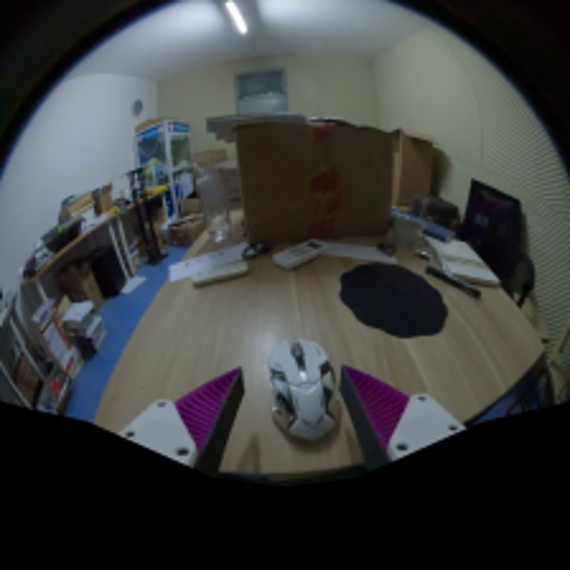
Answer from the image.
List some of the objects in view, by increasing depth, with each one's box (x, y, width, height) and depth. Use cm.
1. white computer mouse: [267, 338, 74, 102], 18.1 cm
2. black mouse pad: [341, 265, 107, 73], 35.2 cm
3. white remote control: [191, 262, 58, 26], 44.4 cm
4. stack of paper: [425, 237, 74, 48], 44.9 cm
5. white remote control: [272, 239, 54, 31], 46.7 cm
6. cardboard box: [234, 122, 158, 122], 49.0 cm
7. white paper sheet: [168, 242, 79, 40], 49.8 cm
8. white paper sheet: [323, 242, 74, 23], 53.7 cm
9. cardboard box: [392, 130, 41, 79], 163.2 cm
10. cardboard box: [170, 219, 34, 28], 246.5 cm
11. cardboard box: [193, 150, 33, 20], 282.6 cm
12. cardboard box: [181, 198, 20, 18], 283.5 cm

